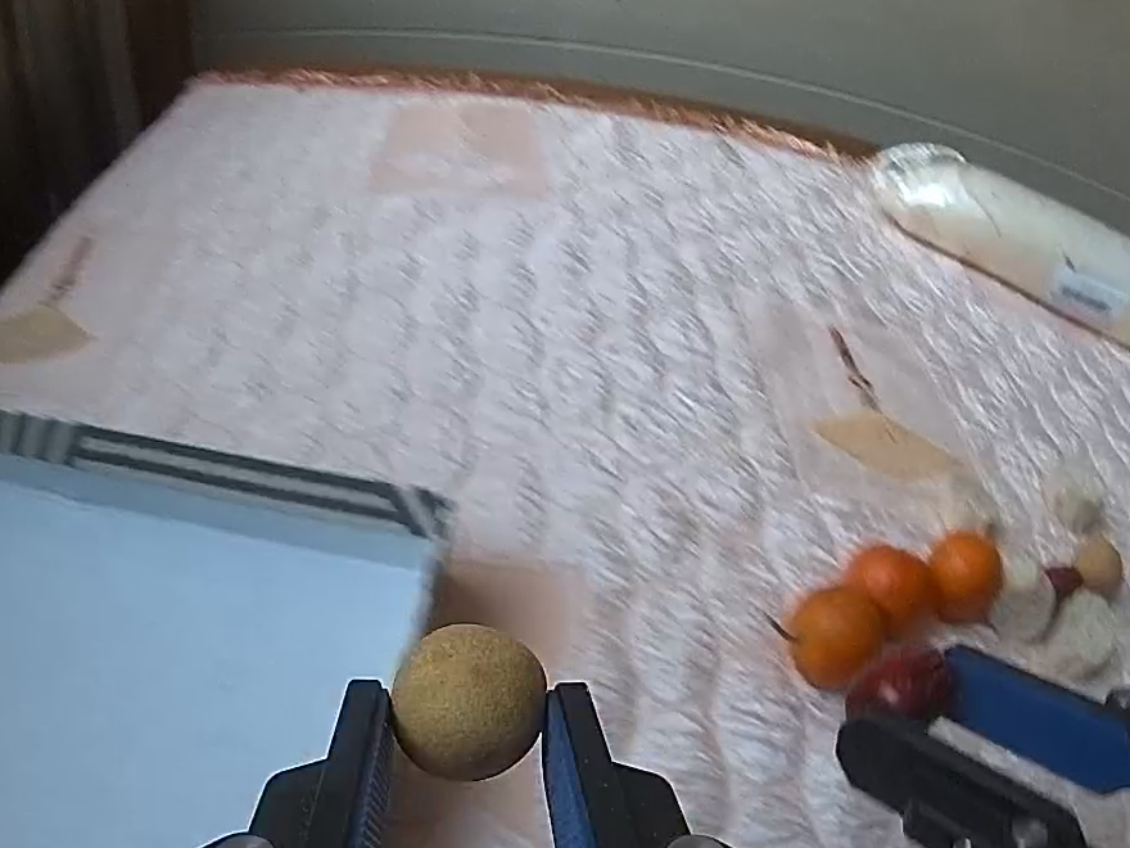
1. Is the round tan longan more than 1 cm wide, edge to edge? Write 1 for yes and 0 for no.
1
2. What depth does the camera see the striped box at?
About 24.1 cm.
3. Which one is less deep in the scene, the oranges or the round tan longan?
The round tan longan.
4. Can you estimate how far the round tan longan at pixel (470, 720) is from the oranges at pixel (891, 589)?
About 18.2 cm.
